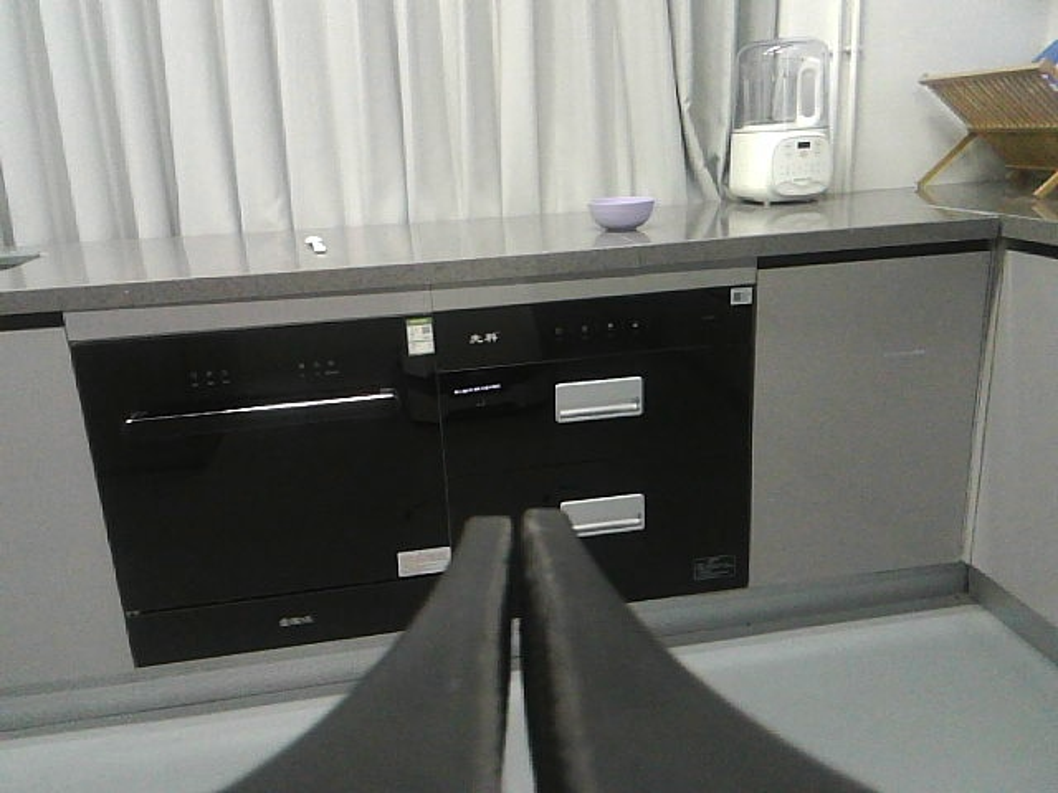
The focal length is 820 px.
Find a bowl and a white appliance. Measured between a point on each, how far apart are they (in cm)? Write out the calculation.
Bowl: at (619, 213), depth ≈ 157.5 cm
White appliance: at (781, 161), depth ≈ 185.5 cm
Gap in the image plane ≈ 43.4 cm
Depth gap = 185.5 - 157.5 = 28.0 cm
Distance = √(gap in the image plane² + depth gap²) = √(43.4² + 28.0²) = 51.6 cm
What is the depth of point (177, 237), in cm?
188.3
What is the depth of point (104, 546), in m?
1.434
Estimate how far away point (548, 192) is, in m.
2.030
